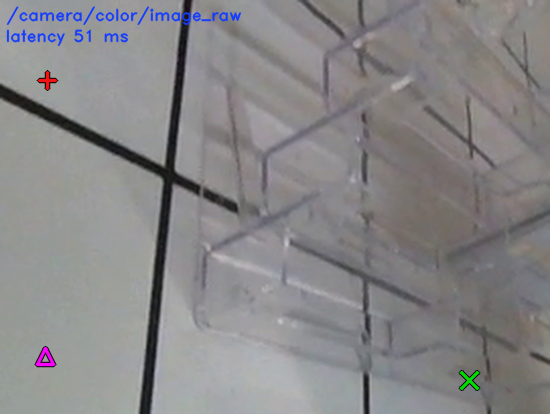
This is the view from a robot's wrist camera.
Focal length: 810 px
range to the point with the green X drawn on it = 34.4 centimeters
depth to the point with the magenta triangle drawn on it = 18.7 centimeters
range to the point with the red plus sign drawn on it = 20.6 centimeters
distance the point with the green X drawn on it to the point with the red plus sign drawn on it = 22.4 centimeters
